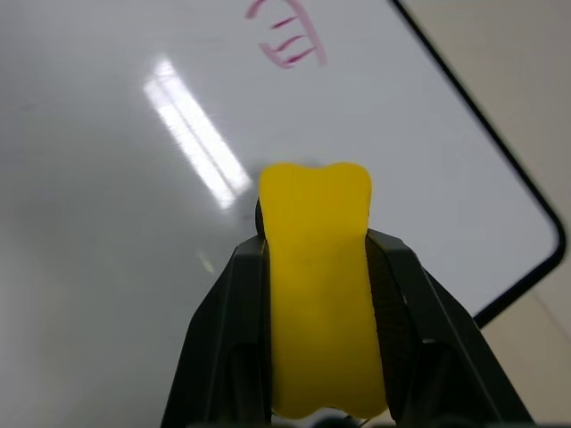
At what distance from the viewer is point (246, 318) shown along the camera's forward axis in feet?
0.21

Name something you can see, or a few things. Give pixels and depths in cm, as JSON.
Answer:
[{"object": "pink drawing", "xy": [286, 39], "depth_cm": 13.8}]

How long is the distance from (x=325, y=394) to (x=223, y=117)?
0.09m

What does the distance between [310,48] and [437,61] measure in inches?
2.07

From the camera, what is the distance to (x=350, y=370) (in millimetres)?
79

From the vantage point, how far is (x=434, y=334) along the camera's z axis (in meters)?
0.06

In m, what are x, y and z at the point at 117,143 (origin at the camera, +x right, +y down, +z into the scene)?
(-0.055, -0.024, 0.117)

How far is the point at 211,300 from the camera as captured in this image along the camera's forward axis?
7.0 cm

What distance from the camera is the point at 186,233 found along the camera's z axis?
0.381 ft

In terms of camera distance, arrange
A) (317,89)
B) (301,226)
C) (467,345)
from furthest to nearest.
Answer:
(317,89), (301,226), (467,345)

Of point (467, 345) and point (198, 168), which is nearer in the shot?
point (467, 345)

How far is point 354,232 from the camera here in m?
0.09

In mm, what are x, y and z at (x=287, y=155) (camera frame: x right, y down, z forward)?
(2, -21, 129)

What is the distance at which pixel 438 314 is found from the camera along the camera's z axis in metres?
0.07

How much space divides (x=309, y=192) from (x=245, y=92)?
54 millimetres

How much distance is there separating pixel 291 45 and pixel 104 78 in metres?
0.07

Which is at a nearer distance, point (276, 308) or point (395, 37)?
point (276, 308)

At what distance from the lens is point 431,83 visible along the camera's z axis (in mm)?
140
